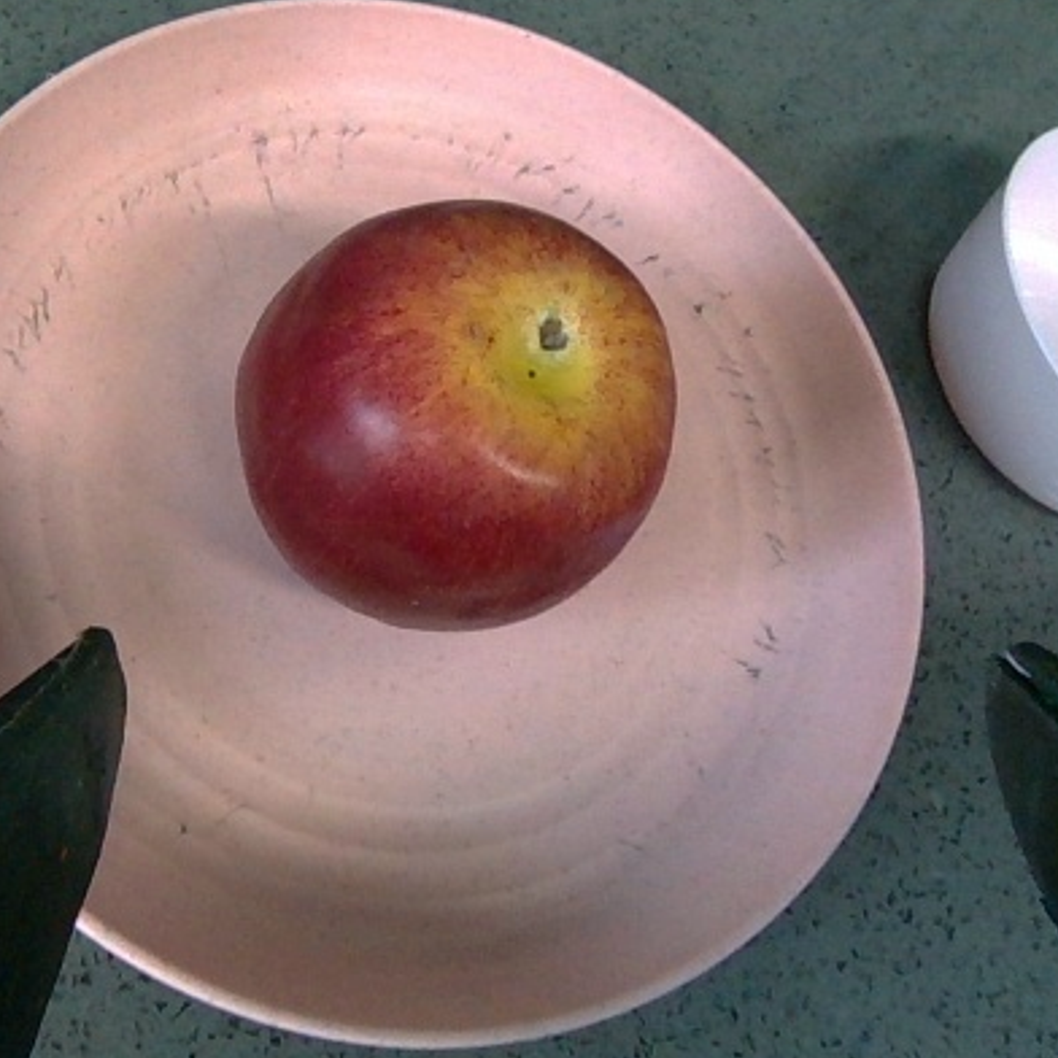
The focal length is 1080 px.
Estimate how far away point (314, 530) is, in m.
0.182
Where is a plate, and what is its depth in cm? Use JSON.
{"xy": [387, 838], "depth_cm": 20.4}
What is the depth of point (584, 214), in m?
0.282
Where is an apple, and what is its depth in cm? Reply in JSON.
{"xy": [460, 395], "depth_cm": 16.8}
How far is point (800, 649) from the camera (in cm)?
23.8
